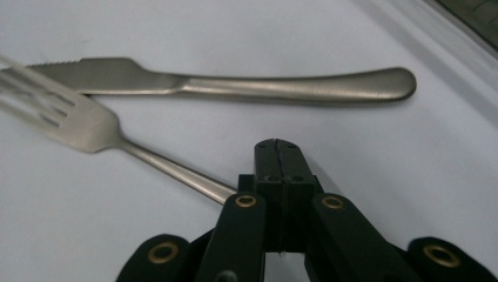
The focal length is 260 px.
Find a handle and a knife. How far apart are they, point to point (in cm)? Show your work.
Handle: pixel (384, 85), depth ≈ 11.8 cm
Knife: pixel (95, 75), depth ≈ 12.5 cm
Difference across the image ≈ 13.9 cm
Depth difference = 12.5 - 11.8 = 0.7 cm
Total distance = √(difference across the image² + depth difference²) = √(13.9² + 0.7²) = 13.9 cm
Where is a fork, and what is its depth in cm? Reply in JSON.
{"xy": [72, 118], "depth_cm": 12.0}
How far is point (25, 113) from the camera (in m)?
0.122
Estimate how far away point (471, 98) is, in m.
0.120
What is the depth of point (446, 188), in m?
0.108
